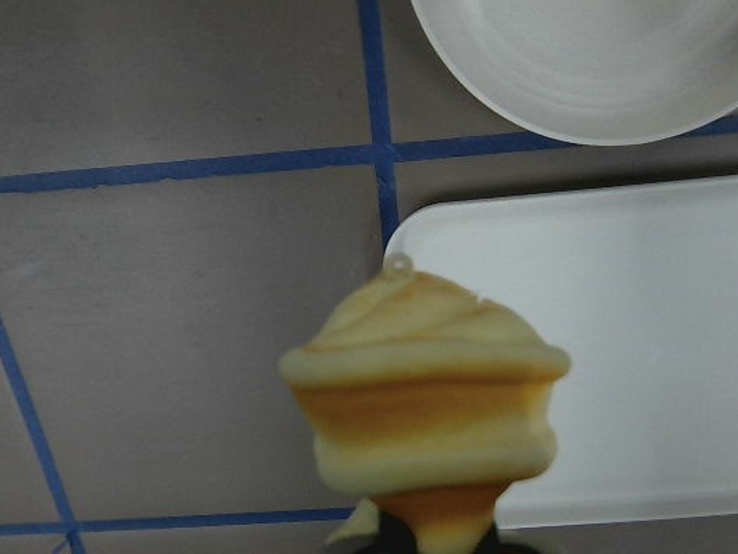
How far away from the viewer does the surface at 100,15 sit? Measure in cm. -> 31.1
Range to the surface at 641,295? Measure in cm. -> 35.4
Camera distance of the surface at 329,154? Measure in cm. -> 33.3
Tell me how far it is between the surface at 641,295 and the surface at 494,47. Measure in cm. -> 15.8
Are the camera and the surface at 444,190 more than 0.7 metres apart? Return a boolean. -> False
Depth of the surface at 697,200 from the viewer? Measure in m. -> 0.331
